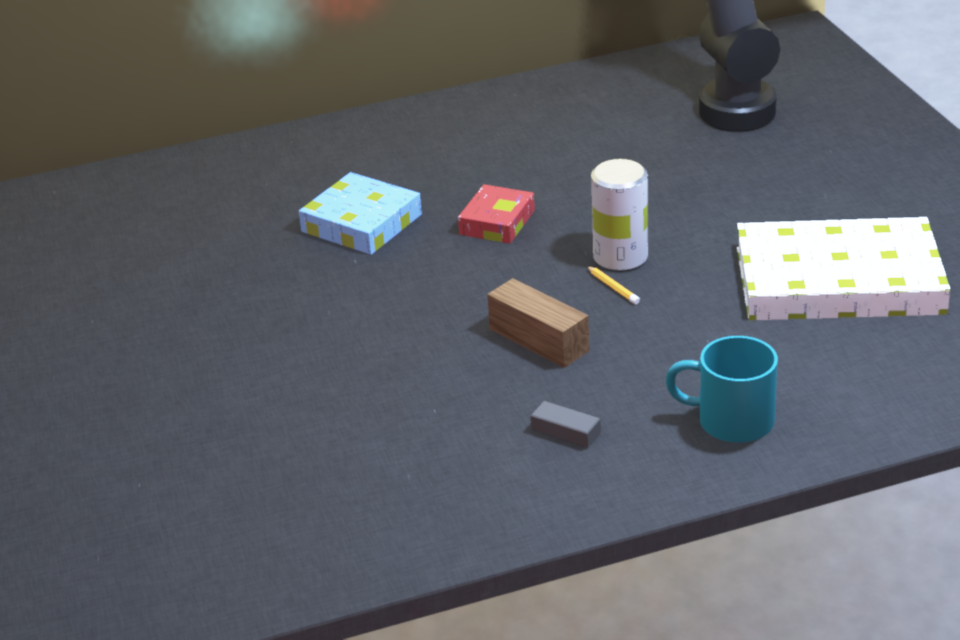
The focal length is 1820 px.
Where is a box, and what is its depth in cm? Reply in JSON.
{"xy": [360, 213], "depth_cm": 226.9}
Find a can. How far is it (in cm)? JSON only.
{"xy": [619, 215], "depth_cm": 213.7}
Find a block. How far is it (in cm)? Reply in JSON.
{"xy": [538, 322], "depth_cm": 203.0}
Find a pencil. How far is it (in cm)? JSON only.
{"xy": [614, 285], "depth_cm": 214.8}
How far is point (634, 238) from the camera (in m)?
2.16
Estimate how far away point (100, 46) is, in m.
2.40
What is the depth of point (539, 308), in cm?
204.5
